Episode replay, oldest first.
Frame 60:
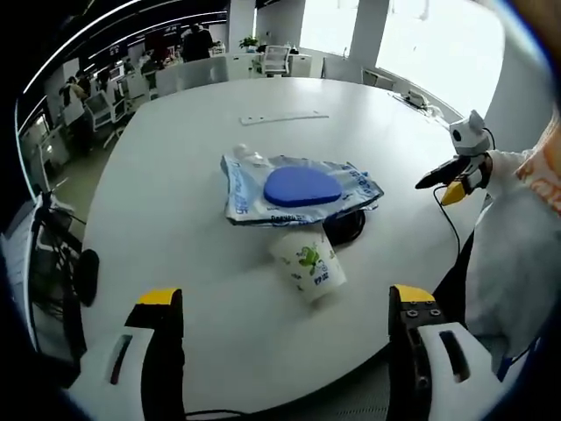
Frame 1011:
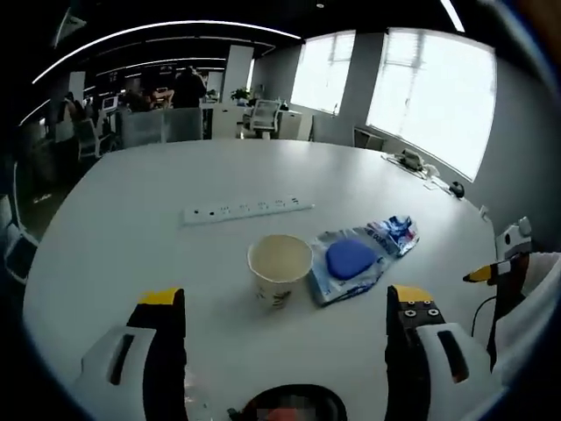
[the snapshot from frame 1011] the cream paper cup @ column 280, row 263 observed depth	22.4 cm
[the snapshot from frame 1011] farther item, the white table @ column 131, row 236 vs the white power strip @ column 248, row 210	the white power strip
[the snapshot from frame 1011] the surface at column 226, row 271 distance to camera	24.9 cm
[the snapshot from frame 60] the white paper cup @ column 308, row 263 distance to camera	19.1 cm
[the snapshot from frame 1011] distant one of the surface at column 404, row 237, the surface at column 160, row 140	the surface at column 160, row 140
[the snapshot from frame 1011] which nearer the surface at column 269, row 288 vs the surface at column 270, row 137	the surface at column 269, row 288
